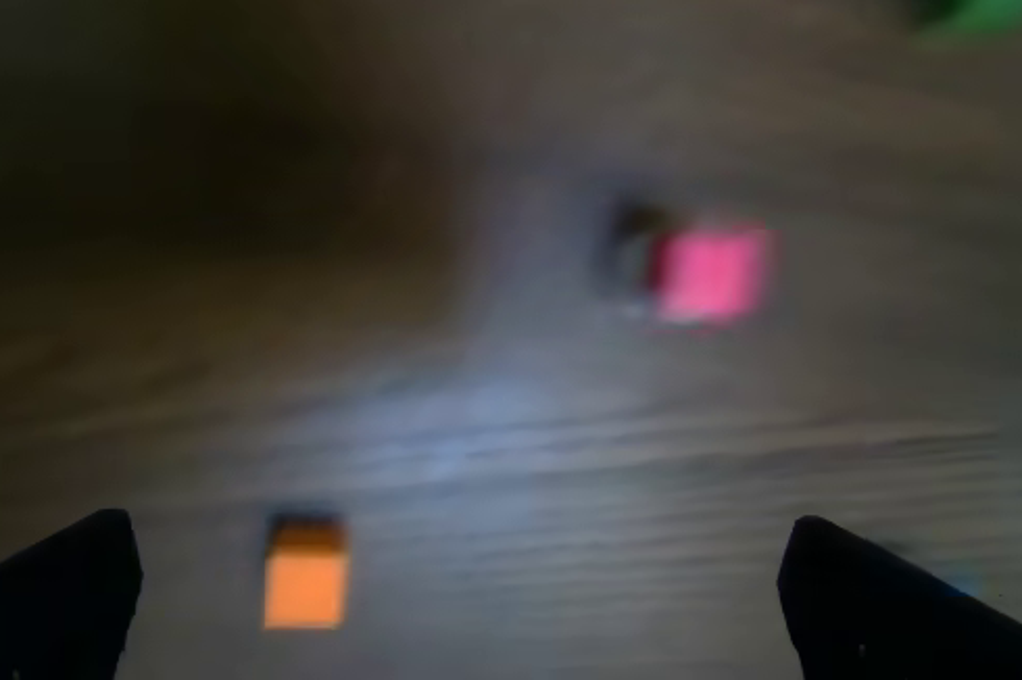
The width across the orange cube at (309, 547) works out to 2.7 centimeters.
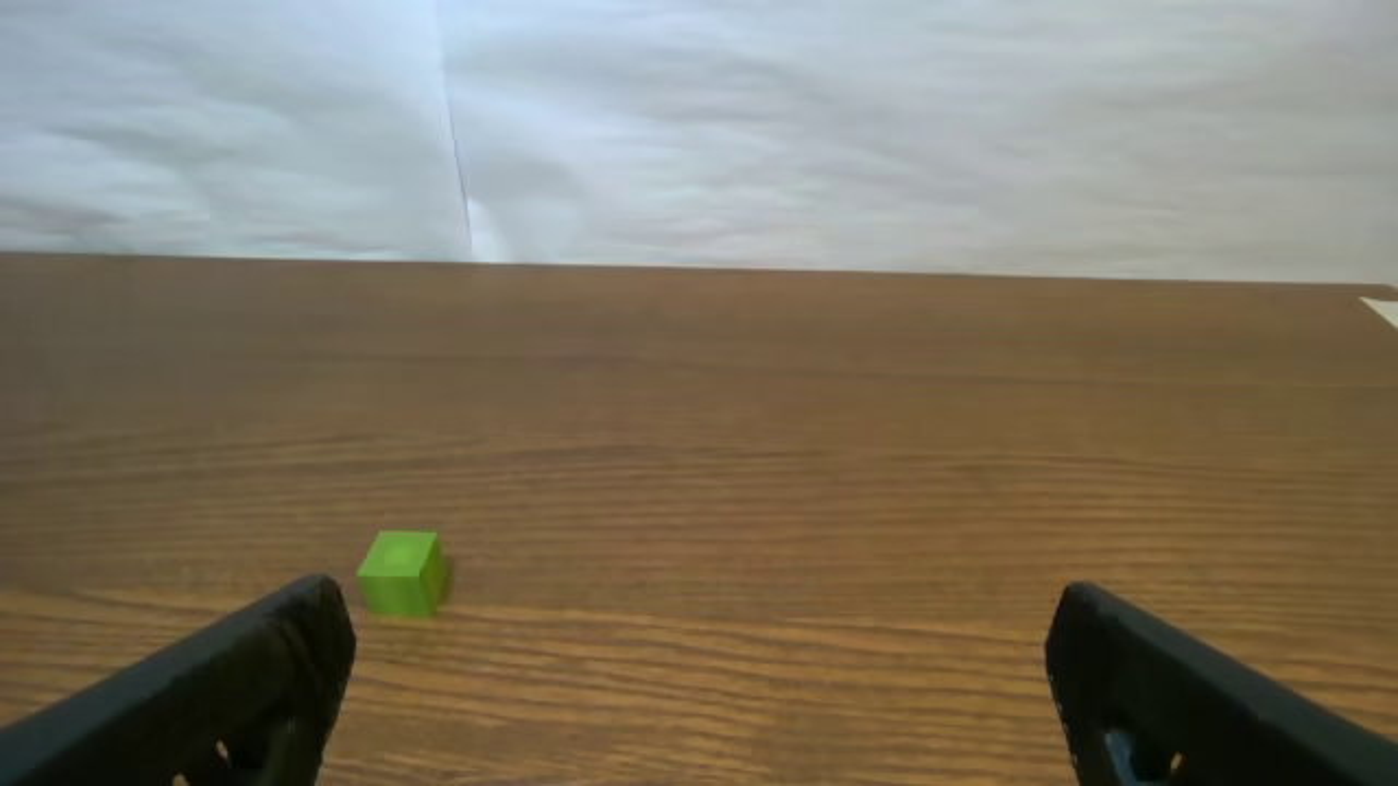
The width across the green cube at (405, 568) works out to 3.6 centimeters.
